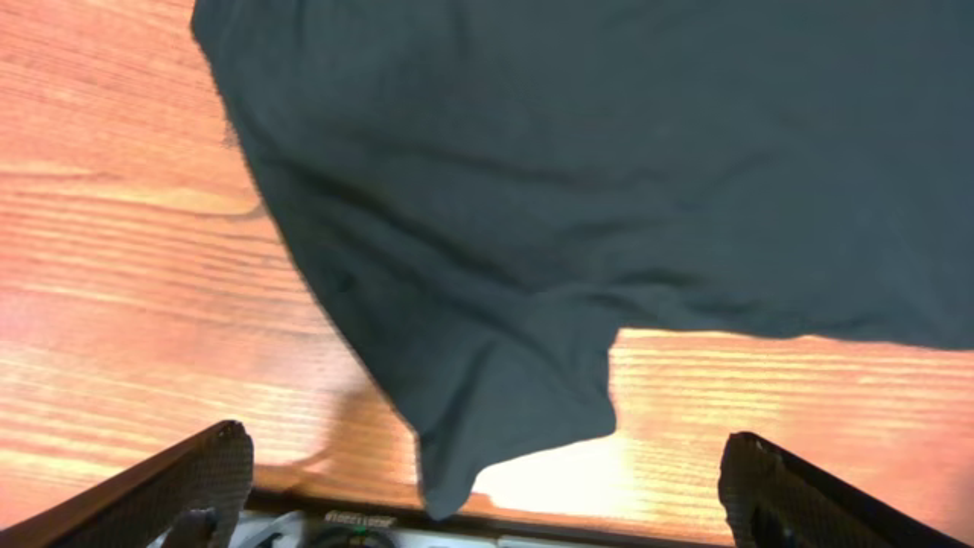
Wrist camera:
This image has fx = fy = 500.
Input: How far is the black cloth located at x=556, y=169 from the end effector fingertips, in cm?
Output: 23.3 cm
